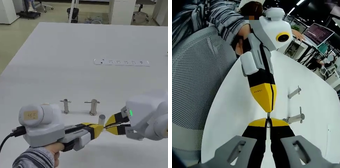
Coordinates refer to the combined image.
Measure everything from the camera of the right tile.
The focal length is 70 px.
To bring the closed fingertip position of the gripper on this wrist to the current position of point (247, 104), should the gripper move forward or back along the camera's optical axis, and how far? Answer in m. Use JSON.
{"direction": "forward", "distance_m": 0.087}

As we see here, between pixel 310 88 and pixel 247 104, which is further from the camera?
pixel 310 88

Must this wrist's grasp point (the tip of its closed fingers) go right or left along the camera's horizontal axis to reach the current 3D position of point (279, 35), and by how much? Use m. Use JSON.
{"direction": "right", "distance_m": 0.021}

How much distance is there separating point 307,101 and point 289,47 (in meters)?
2.29

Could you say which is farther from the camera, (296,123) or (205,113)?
(296,123)

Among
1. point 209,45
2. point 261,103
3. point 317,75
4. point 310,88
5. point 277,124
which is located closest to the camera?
point 277,124

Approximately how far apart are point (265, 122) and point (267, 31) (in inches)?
5.48

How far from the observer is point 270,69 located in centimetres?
14.4

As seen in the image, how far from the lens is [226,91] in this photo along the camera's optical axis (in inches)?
8.43

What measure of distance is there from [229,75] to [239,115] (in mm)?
138

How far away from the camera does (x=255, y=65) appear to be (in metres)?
0.10

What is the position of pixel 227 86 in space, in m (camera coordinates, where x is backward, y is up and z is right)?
(-0.224, -0.008, -0.090)

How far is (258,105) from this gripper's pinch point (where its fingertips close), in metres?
0.09

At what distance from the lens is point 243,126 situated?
170mm

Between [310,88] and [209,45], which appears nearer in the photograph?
[209,45]

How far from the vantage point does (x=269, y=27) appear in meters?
0.09

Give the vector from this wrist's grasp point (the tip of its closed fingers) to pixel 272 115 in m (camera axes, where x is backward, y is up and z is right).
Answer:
(-0.085, -0.031, 0.029)

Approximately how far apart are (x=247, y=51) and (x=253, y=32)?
0.139ft

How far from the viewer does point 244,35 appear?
113 mm

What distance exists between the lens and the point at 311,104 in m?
0.28

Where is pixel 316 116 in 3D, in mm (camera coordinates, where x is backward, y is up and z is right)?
(-244, -161, 289)

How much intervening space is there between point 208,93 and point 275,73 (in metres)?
0.28

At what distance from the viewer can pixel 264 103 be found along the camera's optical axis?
0.11 m

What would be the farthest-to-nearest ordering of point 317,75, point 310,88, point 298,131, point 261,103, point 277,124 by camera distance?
1. point 317,75
2. point 310,88
3. point 298,131
4. point 261,103
5. point 277,124

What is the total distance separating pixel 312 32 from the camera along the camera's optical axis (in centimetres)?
41.3

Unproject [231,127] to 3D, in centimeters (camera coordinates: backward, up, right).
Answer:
(-16.1, -11.1, -6.6)

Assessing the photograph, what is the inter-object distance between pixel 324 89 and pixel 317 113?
0.33 m
